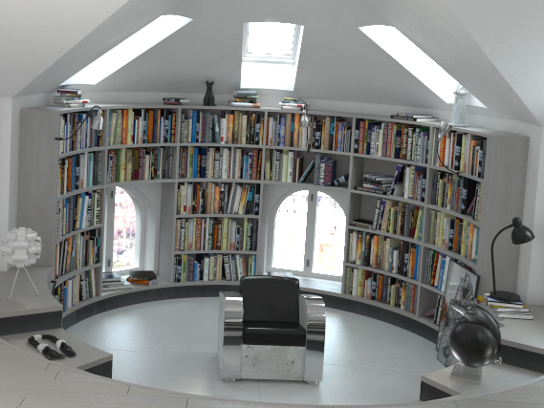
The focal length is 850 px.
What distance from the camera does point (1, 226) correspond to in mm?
7021

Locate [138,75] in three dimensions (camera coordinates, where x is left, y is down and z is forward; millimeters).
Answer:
(1340, -1281, 8359)

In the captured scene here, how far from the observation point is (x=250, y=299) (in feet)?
24.1

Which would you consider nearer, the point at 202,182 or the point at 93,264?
the point at 93,264

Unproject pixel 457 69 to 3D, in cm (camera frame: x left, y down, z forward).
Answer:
(-154, -112, 711)

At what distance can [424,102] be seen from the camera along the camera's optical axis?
8.53 meters

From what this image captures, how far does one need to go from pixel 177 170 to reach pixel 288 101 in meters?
1.38

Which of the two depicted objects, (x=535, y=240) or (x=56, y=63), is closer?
(x=56, y=63)

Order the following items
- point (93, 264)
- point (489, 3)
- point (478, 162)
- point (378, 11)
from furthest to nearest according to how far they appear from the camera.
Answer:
1. point (93, 264)
2. point (478, 162)
3. point (378, 11)
4. point (489, 3)

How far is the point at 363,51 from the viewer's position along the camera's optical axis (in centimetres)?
805

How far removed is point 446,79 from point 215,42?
2.25m

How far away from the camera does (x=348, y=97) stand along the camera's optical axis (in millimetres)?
9035

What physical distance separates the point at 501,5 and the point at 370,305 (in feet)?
14.8

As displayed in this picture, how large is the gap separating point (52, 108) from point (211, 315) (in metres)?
2.66

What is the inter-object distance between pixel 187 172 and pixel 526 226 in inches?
140

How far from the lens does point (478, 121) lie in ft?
26.6

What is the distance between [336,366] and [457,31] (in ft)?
10.7

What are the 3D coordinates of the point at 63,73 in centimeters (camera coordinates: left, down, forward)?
(181, -113, 719)

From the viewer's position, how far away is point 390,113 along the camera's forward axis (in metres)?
8.90

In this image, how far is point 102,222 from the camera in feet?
27.0

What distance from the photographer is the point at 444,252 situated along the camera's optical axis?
810 cm

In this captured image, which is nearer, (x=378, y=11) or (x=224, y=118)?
(x=378, y=11)

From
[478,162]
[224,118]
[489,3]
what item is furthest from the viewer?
[224,118]
